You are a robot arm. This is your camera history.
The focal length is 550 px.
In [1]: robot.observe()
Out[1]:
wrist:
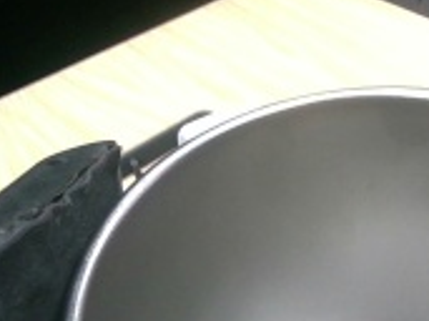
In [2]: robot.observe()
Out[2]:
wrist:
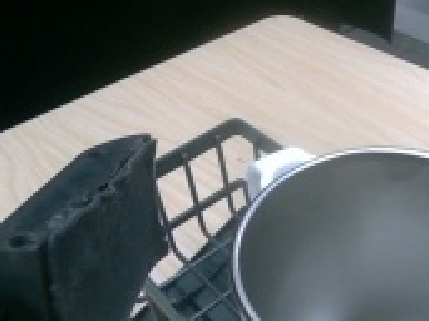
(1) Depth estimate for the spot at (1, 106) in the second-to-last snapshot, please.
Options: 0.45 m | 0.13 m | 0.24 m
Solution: 0.45 m
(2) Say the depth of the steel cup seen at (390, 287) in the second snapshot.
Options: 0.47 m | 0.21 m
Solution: 0.21 m
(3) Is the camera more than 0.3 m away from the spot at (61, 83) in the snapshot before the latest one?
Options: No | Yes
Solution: Yes
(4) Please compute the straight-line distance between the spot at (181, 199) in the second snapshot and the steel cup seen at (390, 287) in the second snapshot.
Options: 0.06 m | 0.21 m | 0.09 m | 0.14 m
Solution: 0.21 m
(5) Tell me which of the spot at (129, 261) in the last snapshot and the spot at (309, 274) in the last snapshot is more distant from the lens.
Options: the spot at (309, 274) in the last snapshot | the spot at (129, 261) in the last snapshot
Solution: the spot at (309, 274) in the last snapshot
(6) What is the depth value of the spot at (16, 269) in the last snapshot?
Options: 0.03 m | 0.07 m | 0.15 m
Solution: 0.07 m
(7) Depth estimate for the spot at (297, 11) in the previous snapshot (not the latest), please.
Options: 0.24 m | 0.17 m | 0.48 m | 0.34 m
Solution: 0.48 m
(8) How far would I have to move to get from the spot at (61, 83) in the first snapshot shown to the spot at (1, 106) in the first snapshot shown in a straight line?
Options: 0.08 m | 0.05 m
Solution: 0.05 m
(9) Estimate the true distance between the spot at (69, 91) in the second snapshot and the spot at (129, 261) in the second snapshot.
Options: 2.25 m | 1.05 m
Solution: 1.05 m
